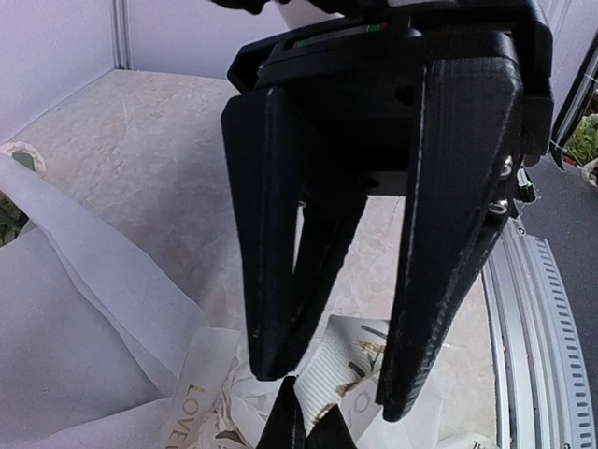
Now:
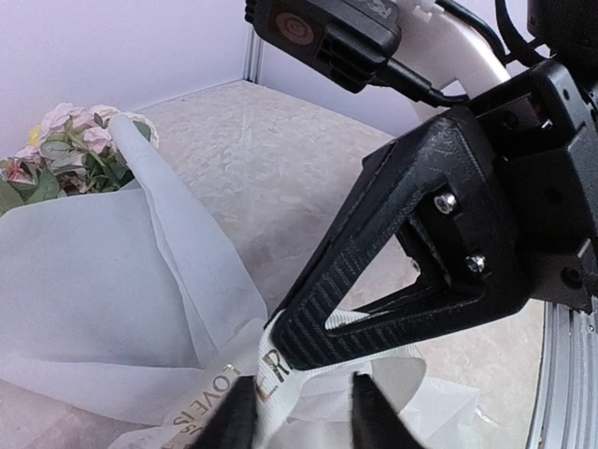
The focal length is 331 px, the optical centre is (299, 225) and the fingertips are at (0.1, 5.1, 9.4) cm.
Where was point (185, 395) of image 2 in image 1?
[163, 429]
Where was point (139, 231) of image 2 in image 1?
[52, 275]
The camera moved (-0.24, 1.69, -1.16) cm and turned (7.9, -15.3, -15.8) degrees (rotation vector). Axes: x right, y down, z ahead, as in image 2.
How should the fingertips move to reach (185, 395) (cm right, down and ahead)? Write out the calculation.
Same point in image 1: (163, 429)
Lens distortion: too large to triangulate
Depth ≈ 15.7 cm
Right of the camera ≈ -6.3 cm
Down from the camera ≈ 9.3 cm
From the fingertips = (right, down, depth) - fingertips = (-6.3, 9.3, 15.7) - (0.1, 5.1, 9.4) = (-6.4, 4.2, 6.3) cm
Between the fingers? no
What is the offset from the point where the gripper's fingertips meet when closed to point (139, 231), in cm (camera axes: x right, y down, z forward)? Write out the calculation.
Same point in image 1: (52, 275)
Lens distortion: too large to triangulate
Depth ≈ 23.3 cm
Right of the camera ≈ -12.3 cm
Down from the camera ≈ 0.5 cm
From the fingertips = (right, down, depth) - fingertips = (-12.3, 0.5, 23.3) - (0.1, 5.1, 9.4) = (-12.4, -4.6, 13.9) cm
Between the fingers? no
